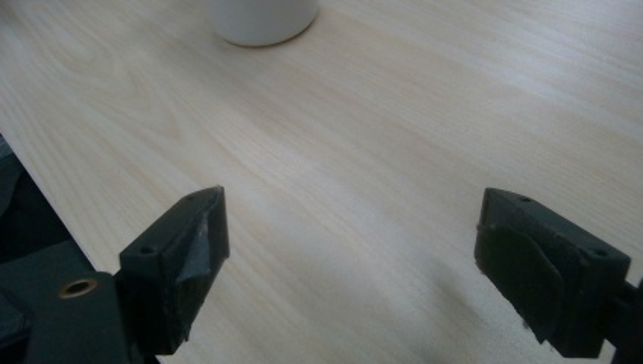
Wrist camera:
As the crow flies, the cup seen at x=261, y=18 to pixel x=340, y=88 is 0.06 metres.
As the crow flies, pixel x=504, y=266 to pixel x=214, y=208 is 0.07 metres.
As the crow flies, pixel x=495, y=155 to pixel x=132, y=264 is 0.14 metres.
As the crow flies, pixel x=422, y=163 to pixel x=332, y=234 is 0.05 metres.
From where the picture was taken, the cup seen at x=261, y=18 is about 0.18 metres away.
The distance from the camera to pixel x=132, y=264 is 0.06 metres.
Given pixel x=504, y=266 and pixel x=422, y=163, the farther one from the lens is pixel x=422, y=163.
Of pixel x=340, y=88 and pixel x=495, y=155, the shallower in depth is pixel x=495, y=155.
